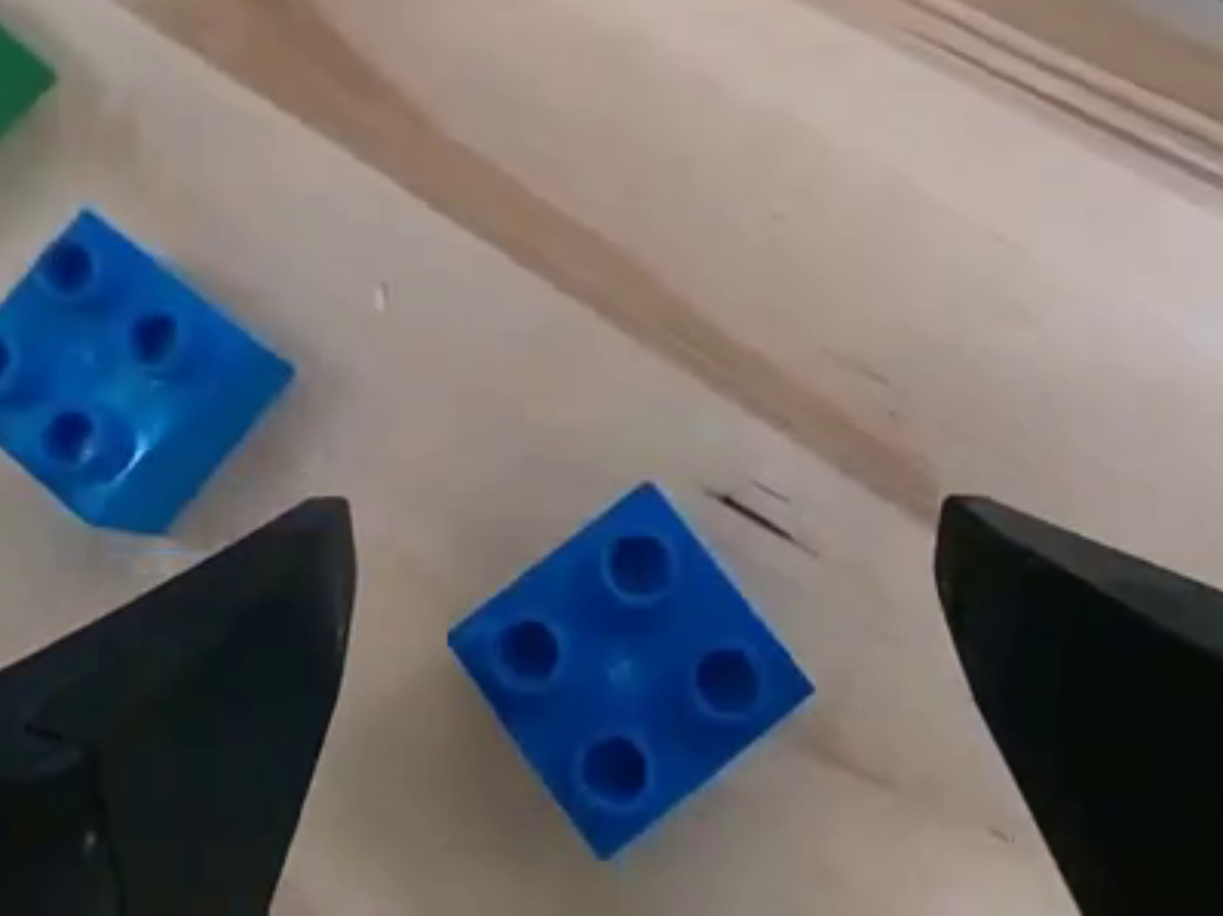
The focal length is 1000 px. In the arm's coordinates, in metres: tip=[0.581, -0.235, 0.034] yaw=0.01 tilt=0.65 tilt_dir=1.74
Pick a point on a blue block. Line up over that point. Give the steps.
Blue block: pixel (639, 675)
Going straight down, the gripper lands at: (663, 548)
Offset right in the image ≈ -0.003 m
Offset up in the image ≈ -0.015 m
Image right, in the arm's axes = (cos(yaw), sin(yaw)) = (cos(0.01), sin(0.01)) = (1.000, 0.010)
Image up, in the arm's axes = (-sin(yaw), cos(yaw)) = (-0.010, 1.000)
Move = offset right × image right + offset up × image up = -0.003 × (1.000, 0.010) + (-0.015) × (-0.010, 1.000) = (-0.003, -0.015) m
New position = tip + move = (0.581, -0.235) + (-0.003, -0.015) = (0.578, -0.250) m
Distance to move = √((-0.003)² + (-0.015)²) = 0.015 m
Lined up to begin with (within 0.02 m)? 0.015 < 0.02, so yes
